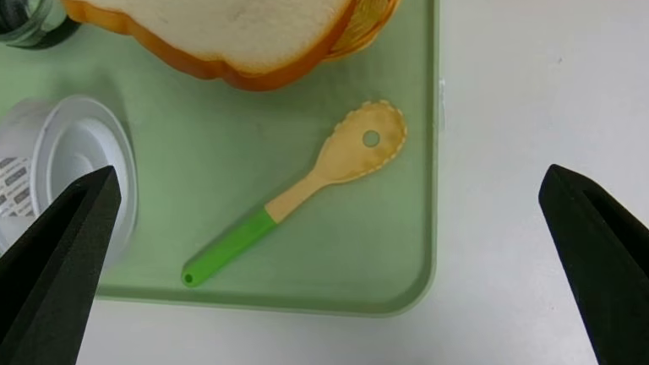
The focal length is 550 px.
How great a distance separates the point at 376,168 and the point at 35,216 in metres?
0.188

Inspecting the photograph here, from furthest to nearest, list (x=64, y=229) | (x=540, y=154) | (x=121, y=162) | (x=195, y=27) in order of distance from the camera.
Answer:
1. (x=121, y=162)
2. (x=540, y=154)
3. (x=195, y=27)
4. (x=64, y=229)

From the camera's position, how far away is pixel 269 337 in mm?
352

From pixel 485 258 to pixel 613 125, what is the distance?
10.0 centimetres

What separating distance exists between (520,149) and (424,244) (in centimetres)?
7.6

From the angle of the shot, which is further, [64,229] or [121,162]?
[121,162]

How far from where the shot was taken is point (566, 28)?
31.5 cm

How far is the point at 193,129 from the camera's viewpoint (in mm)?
355

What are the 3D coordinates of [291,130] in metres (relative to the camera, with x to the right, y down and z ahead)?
(-0.021, -0.032, 0.343)

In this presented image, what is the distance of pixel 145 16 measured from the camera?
0.880 feet

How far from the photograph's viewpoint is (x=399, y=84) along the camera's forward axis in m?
0.330

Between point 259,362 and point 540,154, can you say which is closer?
point 540,154

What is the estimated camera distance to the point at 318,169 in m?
0.329

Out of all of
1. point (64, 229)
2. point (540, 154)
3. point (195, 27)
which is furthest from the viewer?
point (540, 154)

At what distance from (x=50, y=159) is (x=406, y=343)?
0.756ft

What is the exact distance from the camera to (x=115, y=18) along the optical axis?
273mm

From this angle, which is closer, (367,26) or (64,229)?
(64,229)

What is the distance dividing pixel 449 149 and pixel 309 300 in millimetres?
125

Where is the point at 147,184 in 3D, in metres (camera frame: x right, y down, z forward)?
(-0.120, 0.001, 0.362)

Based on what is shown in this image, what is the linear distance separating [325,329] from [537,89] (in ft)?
0.617

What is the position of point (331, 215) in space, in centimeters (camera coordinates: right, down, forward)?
(0.4, 2.1, 34.0)

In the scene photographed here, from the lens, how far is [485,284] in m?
0.326

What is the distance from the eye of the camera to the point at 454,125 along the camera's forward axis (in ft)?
1.072
